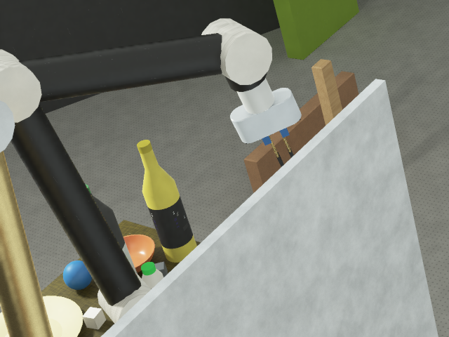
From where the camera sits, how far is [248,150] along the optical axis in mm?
4228

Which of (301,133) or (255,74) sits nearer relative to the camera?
(255,74)

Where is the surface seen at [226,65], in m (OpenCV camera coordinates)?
(0.005, -0.191, 2.020)

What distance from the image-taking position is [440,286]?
328.0 centimetres

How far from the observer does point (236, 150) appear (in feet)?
13.947

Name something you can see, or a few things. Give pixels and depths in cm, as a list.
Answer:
- ball (76, 275): 244.4 cm
- bottle (165, 207): 239.6 cm

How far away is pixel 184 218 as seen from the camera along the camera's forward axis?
2441 millimetres

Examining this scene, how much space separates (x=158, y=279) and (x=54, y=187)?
0.414 m

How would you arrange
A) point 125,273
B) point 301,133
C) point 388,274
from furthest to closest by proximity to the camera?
point 301,133, point 125,273, point 388,274

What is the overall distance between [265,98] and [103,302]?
0.528 meters

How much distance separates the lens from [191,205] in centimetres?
400.8

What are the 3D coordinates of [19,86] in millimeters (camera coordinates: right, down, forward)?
(-352, -140, 1864)

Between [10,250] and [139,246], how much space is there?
735mm

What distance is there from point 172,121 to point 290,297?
2863 millimetres

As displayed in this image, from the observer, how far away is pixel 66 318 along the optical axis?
239.3cm

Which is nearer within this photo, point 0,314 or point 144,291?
point 144,291

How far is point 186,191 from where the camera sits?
13.443 feet

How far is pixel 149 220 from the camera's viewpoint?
3999 mm
